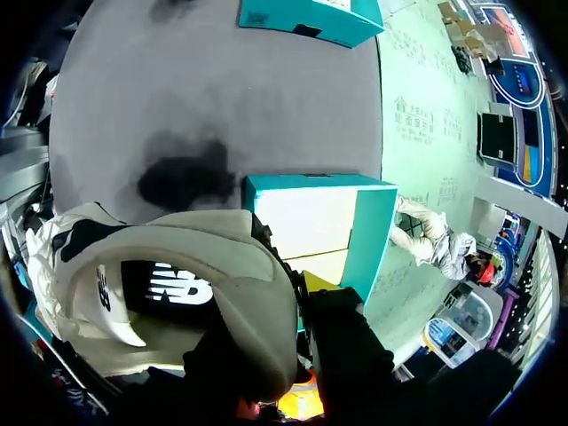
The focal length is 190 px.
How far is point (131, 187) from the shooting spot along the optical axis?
0.312m

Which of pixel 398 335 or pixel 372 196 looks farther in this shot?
pixel 398 335

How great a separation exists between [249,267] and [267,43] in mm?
452

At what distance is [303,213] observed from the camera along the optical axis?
1.478 feet

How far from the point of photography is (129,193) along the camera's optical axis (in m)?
0.312

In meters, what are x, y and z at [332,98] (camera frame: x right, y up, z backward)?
(0.106, 0.256, -0.392)

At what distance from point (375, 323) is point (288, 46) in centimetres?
339.6

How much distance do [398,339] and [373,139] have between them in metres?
5.434

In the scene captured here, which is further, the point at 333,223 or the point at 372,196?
the point at 333,223

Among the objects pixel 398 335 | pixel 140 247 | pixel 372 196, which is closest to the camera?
pixel 140 247

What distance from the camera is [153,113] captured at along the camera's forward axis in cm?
28.4

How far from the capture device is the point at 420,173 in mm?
1653

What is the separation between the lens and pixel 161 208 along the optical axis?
34.9 centimetres

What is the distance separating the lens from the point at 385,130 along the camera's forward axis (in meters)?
1.364

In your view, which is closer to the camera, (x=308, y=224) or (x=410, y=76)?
(x=308, y=224)

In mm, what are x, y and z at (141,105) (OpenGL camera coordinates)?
(-312, 212, -267)

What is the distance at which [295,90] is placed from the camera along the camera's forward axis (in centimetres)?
36.4

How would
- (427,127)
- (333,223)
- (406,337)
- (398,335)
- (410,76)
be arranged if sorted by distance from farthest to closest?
(406,337), (398,335), (427,127), (410,76), (333,223)

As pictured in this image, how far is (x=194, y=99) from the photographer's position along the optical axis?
1.010 feet

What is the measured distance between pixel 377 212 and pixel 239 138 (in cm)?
35.1

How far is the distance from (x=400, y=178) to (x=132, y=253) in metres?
1.915

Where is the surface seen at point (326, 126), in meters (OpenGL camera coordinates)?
(0.089, 0.184, -0.410)

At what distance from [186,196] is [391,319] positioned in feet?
12.091
